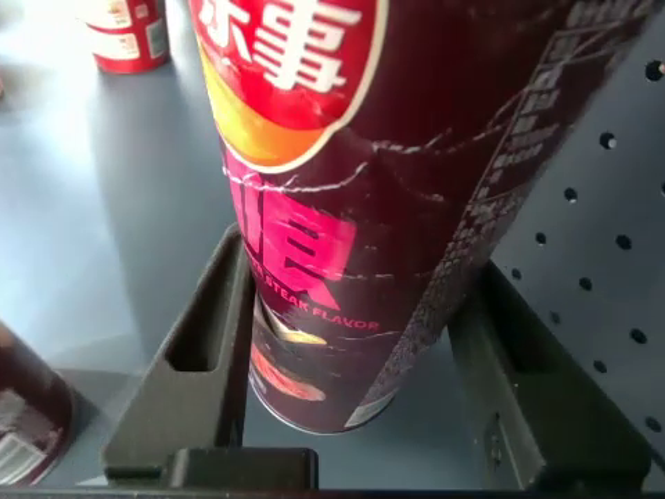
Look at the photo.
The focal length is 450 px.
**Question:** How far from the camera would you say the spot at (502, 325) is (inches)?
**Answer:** 3.9 in

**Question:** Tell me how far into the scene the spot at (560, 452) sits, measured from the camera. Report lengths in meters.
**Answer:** 0.070 m

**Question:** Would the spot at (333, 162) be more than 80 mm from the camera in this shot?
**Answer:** No

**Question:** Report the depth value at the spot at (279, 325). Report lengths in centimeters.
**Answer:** 10.2 cm

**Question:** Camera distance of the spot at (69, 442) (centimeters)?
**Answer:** 20.7 cm

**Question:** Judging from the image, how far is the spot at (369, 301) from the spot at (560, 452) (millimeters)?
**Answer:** 38 mm

